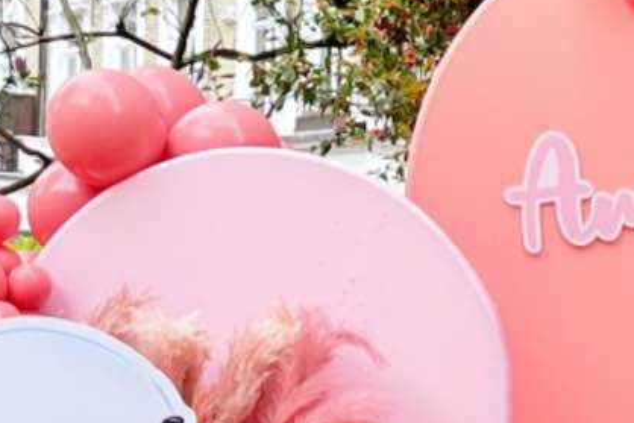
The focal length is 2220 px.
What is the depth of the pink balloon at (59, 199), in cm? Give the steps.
Opposite edges: (30, 234), (83, 183)
Actual size ≈ 19.9 cm
Apparent size = √((83 − 30)² + (234 − 183)²) = 74 px
Distance from the camera = focal length × actual size ÷ apparent size = 2220 × 19.9 ÷ 74 = 597.0 cm
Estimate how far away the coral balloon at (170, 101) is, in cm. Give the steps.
Opposite edges: (140, 66), (174, 128)
Actual size ≈ 19.2 cm
Apparent size = √((174 − 140)² + (128 − 66)²) = 71 px
Distance from the camera = focal length × actual size ÷ apparent size = 2220 × 19.2 ÷ 71 = 600.3 cm
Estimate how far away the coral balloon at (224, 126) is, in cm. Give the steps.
Opposite edges: (168, 143), (276, 133)
Actual size ≈ 29.1 cm
Apparent size = √((276 − 168)² + (143 − 133)²) = 108 px
Distance from the camera = focal length × actual size ÷ apparent size = 2220 × 29.1 ÷ 108 = 598.2 cm
